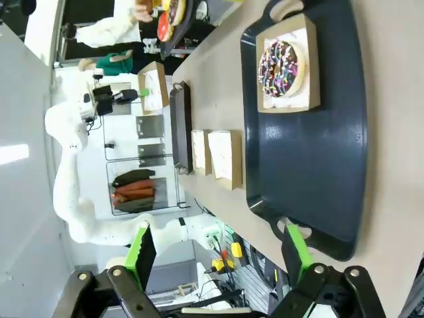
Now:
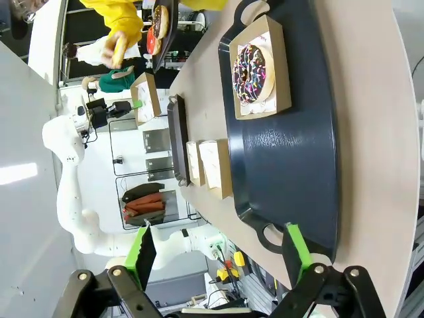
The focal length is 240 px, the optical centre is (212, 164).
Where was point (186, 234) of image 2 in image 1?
[183, 223]
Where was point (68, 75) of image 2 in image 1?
[64, 56]
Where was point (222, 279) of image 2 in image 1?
[218, 269]
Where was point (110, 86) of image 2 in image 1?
[108, 69]
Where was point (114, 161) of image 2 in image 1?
[105, 145]
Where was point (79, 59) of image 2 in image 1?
[78, 41]
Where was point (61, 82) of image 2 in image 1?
[56, 63]
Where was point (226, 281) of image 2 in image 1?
[222, 271]
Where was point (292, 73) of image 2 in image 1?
[323, 72]
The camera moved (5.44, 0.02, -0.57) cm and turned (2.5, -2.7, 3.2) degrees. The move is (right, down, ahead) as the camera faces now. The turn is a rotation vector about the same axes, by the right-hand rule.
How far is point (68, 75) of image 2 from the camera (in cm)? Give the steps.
In image 1: (64, 56)
Lens distortion: too large to triangulate
Depth by eye ≈ 413.0 cm
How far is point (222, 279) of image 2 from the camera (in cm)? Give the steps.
In image 1: (218, 269)
Lens distortion: too large to triangulate
Depth by eye ≈ 100.2 cm
